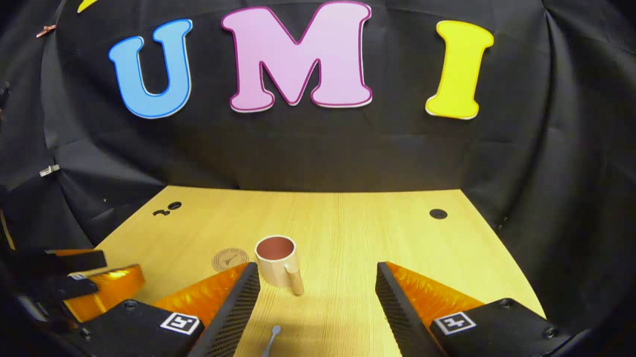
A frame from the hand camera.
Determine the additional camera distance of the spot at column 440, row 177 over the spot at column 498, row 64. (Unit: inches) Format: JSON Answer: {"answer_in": 9.0}
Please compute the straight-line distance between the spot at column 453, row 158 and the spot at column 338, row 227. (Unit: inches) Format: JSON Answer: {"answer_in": 15.0}
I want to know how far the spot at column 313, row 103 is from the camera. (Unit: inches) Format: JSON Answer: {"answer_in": 21.3}
